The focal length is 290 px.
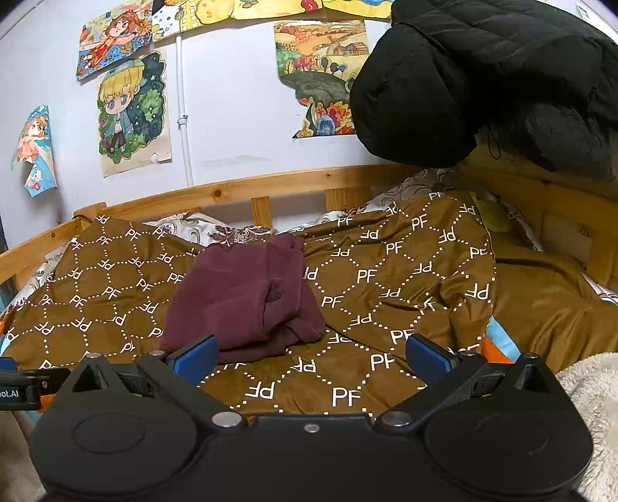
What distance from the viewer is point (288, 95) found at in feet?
2.258

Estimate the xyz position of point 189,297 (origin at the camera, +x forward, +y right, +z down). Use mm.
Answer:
(412, -188, 46)

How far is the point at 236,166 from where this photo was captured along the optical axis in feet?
2.458

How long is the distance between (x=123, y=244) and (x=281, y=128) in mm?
501

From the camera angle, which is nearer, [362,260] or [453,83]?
[453,83]

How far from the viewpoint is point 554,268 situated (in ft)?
1.080

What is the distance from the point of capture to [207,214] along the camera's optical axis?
2.427ft

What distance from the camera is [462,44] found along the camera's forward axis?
12.28 inches

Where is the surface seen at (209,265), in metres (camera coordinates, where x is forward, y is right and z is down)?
(0.488, -0.182, -0.002)

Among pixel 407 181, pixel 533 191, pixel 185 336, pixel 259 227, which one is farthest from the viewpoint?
pixel 259 227

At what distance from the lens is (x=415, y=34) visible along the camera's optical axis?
1.237 ft

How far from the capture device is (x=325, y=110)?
0.712 meters

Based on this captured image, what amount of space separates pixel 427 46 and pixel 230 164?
0.581 metres

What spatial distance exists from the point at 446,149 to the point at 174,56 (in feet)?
2.536

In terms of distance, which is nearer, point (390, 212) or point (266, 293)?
point (266, 293)

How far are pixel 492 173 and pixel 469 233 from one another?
0.805 feet

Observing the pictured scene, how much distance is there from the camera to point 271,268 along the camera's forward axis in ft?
1.578

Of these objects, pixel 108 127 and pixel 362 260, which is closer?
pixel 362 260

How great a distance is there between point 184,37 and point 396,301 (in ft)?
2.926

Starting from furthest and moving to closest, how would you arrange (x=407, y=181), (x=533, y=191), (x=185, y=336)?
1. (x=407, y=181)
2. (x=533, y=191)
3. (x=185, y=336)

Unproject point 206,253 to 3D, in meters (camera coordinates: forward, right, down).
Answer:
(0.529, -0.203, -0.025)

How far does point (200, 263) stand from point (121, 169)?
0.528m

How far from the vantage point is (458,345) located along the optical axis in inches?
11.88
